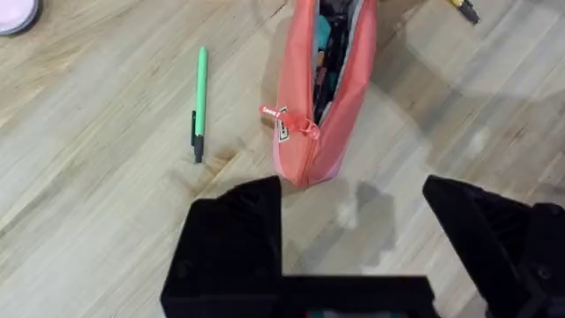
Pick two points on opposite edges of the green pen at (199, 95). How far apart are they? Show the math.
True span ~ 14.5 cm
Edge pixels: (196, 162), (202, 47)
Span in the image = sqrt((202 - 196)**2 + (162 - 47)**2) = 115 px
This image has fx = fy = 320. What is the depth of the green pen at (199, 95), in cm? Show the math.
Distance from the camera = focal length * true span / span in the image = 320 * 14.5 / 115 = 40.3 cm
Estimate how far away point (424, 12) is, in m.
0.426
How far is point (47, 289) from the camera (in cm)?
36.1
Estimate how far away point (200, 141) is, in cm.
38.3
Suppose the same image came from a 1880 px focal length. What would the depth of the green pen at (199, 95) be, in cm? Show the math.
Distance from the camera = focal length * true span / span in the image = 1880 * 14.5 / 115 = 237.0 cm
